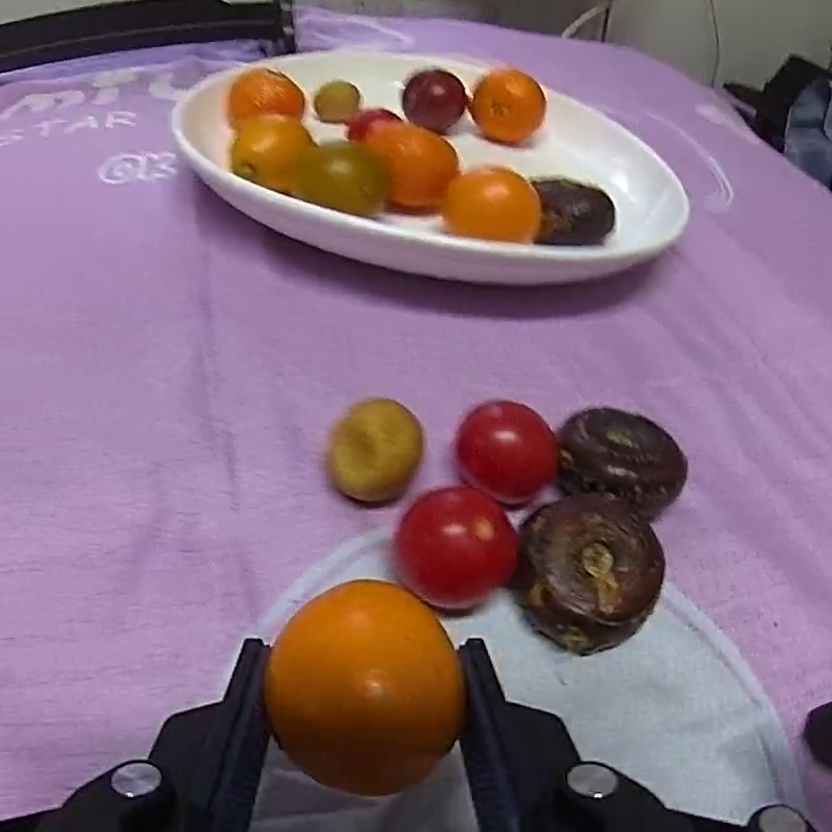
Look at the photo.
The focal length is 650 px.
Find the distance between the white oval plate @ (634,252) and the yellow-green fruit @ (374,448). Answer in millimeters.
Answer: about 140 mm
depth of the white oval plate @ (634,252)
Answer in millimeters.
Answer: about 217 mm
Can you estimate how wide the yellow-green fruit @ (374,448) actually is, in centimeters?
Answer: about 2.5 cm
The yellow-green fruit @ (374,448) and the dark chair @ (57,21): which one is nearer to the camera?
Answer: the yellow-green fruit
